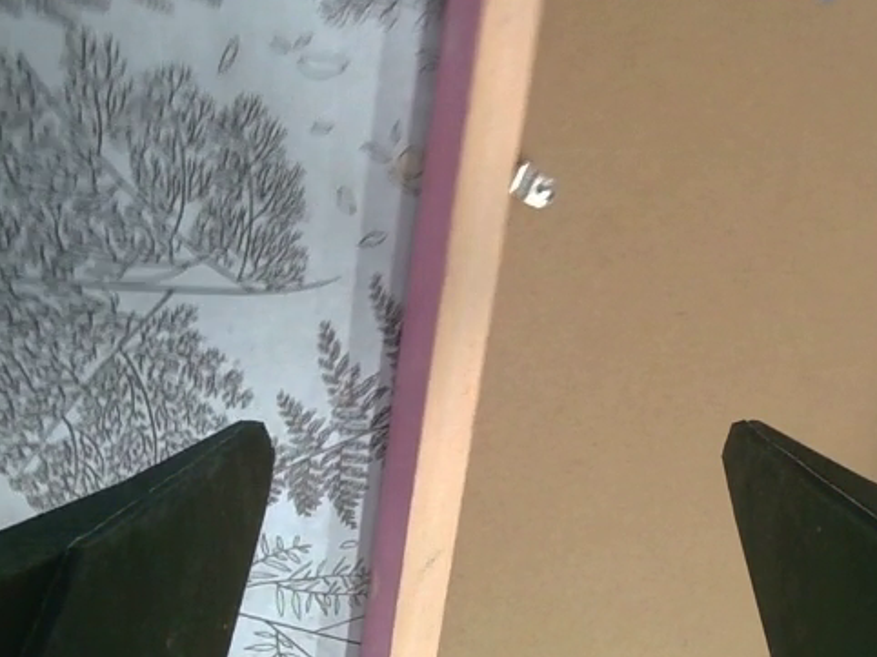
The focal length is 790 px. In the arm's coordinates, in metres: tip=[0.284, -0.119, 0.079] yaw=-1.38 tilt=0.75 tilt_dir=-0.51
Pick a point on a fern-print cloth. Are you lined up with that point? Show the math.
Fern-print cloth: at (82, 80)
Where the gripper would land if lowered straight down: (367, 329)
Error right in the image ~ -0.057 m
Error up in the image ~ 0.064 m
Image right, in the arm's axes = (cos(yaw), sin(yaw)) = (cos(-1.38), sin(-1.38)) = (0.190, -0.982)
Image up, in the arm's axes = (-sin(yaw), cos(yaw)) = (0.982, 0.190)
Move = error right * image right + error up * image up = -0.057 * (0.190, -0.982) + 0.064 * (0.982, 0.190) = (0.052, 0.068) m
New position = tip + move = (0.284, -0.119) + (0.052, 0.068) = (0.336, -0.051) m
Distance to move = sqrt(0.052**2 + 0.068**2) = 0.086 m
Lined up (within 0.02 m)? 0.086 >= 0.02, so no
